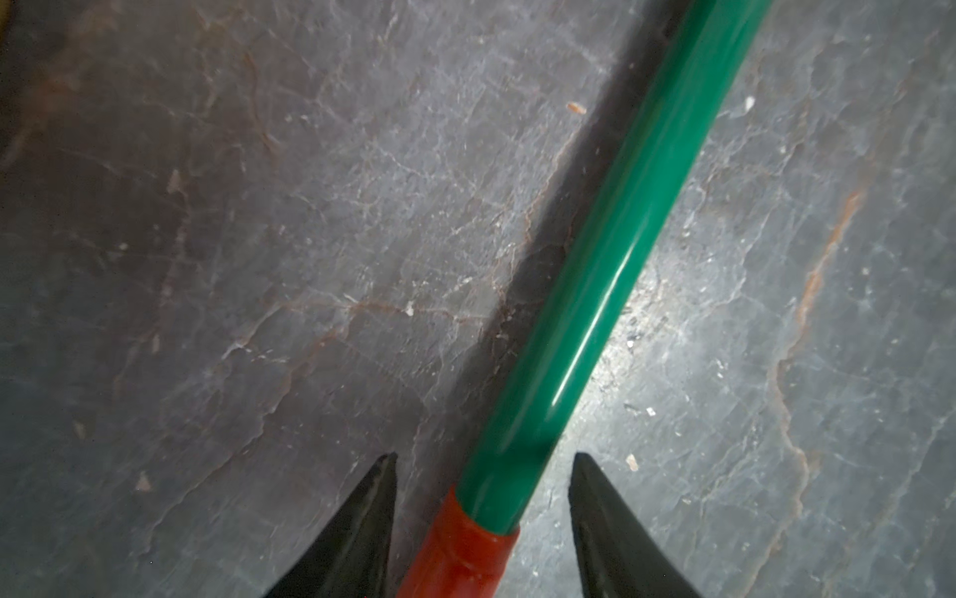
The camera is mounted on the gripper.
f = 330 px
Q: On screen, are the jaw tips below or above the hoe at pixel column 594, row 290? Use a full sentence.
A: In the image, the jaw tips are below the hoe at pixel column 594, row 290.
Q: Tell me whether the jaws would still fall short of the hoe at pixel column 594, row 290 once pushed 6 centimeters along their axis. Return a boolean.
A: false
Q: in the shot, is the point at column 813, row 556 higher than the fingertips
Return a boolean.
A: False.
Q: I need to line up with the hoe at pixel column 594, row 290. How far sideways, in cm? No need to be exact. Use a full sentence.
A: To line the gripper up with the hoe at pixel column 594, row 290, it needs to move 3 centimeters right.
